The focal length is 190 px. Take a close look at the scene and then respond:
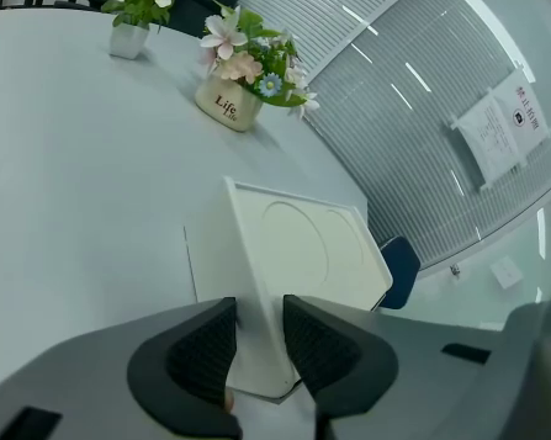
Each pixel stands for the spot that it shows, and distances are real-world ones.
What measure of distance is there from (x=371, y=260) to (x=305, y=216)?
0.466 feet

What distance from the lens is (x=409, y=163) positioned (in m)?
0.703

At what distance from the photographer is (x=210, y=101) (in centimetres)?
27.4

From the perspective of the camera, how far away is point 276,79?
0.231 meters

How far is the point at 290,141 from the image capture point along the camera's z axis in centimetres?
49.7

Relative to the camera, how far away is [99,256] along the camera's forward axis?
0.102 metres

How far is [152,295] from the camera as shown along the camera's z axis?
119 millimetres

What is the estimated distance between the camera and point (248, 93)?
0.887 feet

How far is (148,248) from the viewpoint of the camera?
133 mm

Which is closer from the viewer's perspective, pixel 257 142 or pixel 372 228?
pixel 257 142

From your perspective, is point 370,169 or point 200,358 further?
point 370,169

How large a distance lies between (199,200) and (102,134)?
0.132 m

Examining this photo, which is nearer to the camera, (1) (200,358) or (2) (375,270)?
(1) (200,358)

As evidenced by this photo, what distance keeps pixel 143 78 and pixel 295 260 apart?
368 millimetres

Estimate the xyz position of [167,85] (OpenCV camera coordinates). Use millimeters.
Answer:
(-190, -240, 252)

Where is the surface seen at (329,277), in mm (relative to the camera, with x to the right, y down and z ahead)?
(50, 53, 166)

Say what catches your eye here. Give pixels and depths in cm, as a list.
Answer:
- box (297, 248): 15.4 cm

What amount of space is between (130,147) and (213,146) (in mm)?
124
